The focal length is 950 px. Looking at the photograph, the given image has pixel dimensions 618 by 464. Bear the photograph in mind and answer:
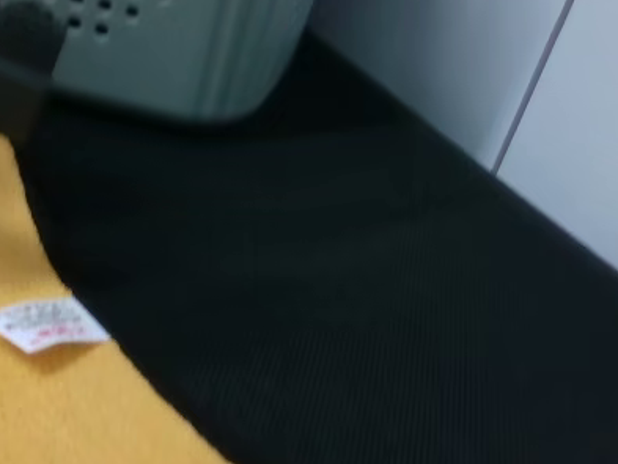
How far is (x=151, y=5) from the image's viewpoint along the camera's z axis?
0.369 meters

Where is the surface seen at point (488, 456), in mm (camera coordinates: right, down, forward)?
(54, 68, 290)

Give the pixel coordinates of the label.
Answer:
[43, 327]

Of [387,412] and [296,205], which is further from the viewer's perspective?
[296,205]

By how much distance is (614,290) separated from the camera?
394 mm

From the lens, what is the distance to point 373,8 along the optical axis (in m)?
0.552

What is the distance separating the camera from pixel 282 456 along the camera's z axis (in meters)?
0.273

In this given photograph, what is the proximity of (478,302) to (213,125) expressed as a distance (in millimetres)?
136

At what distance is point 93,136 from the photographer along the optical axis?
38.5 centimetres

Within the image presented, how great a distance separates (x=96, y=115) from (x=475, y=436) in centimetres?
20.6

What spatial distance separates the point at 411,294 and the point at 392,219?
0.049m

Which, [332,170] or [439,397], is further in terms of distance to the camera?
[332,170]

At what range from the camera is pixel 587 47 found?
0.446 meters

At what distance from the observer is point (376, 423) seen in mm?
288

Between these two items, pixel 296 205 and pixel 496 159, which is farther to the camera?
pixel 496 159

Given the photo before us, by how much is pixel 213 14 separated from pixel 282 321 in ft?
0.425

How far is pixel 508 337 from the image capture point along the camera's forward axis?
0.344 m

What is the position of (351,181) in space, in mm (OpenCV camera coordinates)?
(18, -22, 405)
